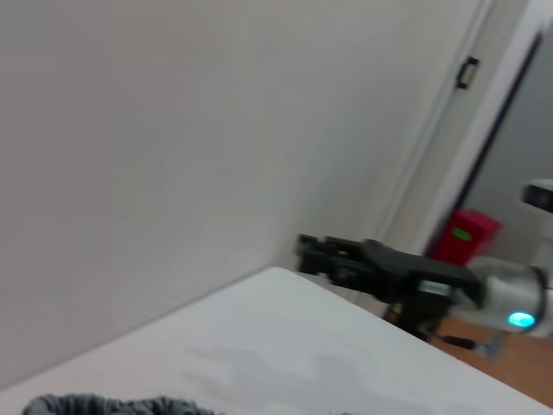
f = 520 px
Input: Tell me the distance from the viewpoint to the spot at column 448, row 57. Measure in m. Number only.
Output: 1.083
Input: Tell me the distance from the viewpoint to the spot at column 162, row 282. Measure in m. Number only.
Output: 0.561
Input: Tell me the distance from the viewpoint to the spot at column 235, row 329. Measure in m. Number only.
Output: 0.620
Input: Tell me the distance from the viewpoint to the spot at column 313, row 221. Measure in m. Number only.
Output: 0.862
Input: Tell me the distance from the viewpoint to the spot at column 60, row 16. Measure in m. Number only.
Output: 0.329
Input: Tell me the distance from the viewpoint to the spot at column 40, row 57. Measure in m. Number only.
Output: 0.330
